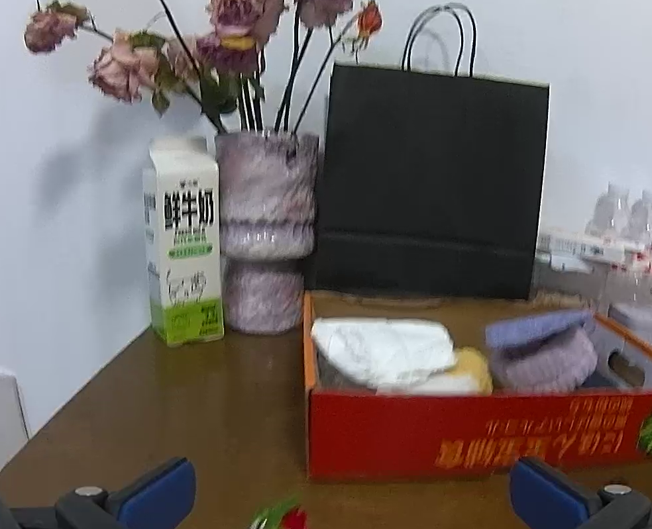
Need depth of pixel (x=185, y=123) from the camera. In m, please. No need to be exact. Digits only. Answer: 0.67
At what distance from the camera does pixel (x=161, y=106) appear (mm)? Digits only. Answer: 496
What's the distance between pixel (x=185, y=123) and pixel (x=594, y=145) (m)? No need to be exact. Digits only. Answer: 0.58
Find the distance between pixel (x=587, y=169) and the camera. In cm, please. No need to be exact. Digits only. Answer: 64
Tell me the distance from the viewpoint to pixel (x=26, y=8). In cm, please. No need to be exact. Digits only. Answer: 64
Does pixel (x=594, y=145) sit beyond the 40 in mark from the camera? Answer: no
